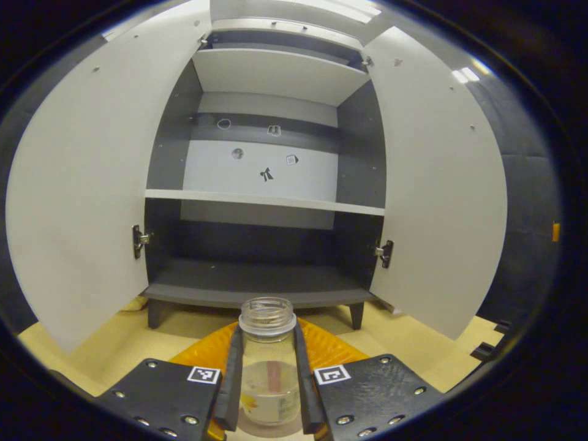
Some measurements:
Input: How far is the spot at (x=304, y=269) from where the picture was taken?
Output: 0.551 metres.
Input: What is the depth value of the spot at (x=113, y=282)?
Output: 0.182 metres.
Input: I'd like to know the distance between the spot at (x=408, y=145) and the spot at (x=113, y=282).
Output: 0.589 metres.
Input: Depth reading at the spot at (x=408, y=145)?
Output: 0.323 metres.
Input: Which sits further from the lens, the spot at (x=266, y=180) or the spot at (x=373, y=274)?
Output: The spot at (x=266, y=180).
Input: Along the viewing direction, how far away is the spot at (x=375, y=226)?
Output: 0.437 metres.
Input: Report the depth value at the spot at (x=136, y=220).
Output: 0.259 metres.
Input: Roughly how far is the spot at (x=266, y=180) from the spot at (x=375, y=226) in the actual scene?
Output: 0.363 metres.
